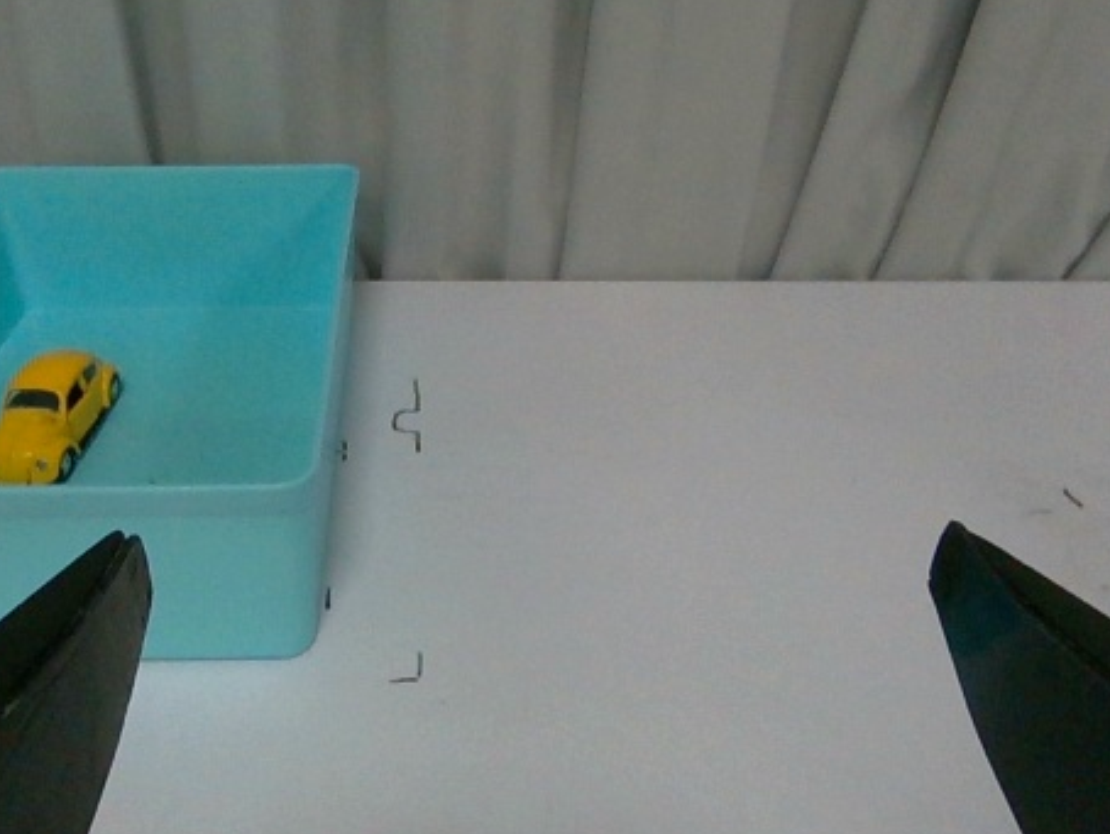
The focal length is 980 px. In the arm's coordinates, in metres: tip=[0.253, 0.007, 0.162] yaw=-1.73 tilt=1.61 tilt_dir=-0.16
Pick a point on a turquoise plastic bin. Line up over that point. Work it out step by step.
Turquoise plastic bin: at (223, 553)
Going straight down, the gripper lands: below the image
Gap right in the image ≈ -0.085 m
Gap up in the image ≈ 0.210 m
Image right, in the arm's axes = (cos(yaw), sin(yaw)) = (cos(-1.73), sin(-1.73)) = (-0.159, -0.987)
Image up, in the arm's axes = (-sin(yaw), cos(yaw)) = (0.987, -0.159)
Move = gap right × image right + gap up × image up = -0.085 × (-0.159, -0.987) + 0.210 × (0.987, -0.159) = (0.221, 0.051) m
Goal = tip + move = (0.253, 0.007) + (0.221, 0.051) = (0.474, 0.058) m
Length of the move = √(0.221² + 0.051²) = 0.227 m
Lined up already (within 0.02 m)? 0.227 ≥ 0.02, so no
